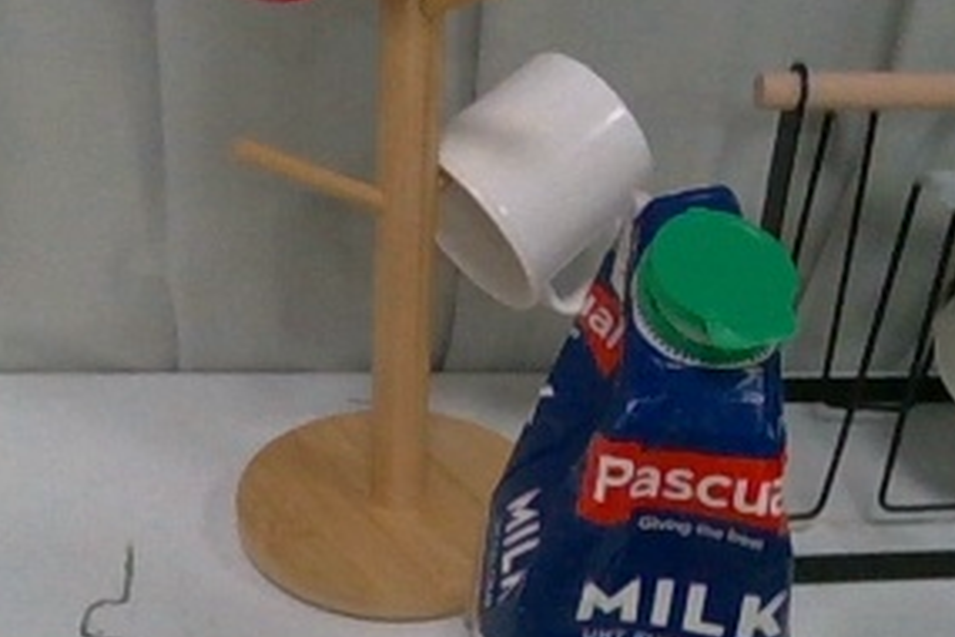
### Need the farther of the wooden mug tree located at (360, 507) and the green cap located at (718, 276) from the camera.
The wooden mug tree

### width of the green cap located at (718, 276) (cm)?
~3.1 cm

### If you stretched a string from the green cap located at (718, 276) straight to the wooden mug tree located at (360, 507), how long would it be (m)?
~0.276 m

